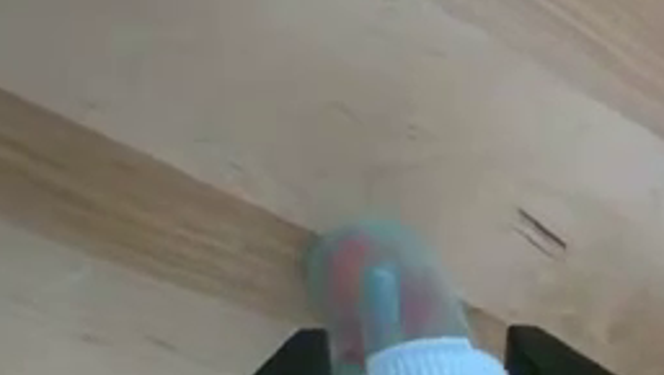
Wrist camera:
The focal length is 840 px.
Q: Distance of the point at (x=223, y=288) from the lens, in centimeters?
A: around 14.7 centimeters
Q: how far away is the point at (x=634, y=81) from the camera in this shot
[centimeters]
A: around 15.1 centimeters
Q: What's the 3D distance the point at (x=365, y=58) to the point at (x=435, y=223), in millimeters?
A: around 32 millimeters
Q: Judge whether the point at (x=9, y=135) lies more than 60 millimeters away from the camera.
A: yes
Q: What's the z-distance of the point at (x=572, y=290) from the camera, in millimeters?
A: around 159 millimeters
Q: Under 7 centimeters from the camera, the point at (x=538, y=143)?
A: no
